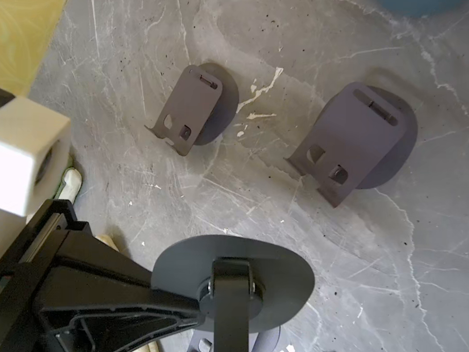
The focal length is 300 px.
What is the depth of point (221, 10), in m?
0.336
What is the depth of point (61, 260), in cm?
14.9
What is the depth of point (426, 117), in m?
0.245
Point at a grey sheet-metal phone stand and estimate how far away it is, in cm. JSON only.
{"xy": [355, 149], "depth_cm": 24.3}
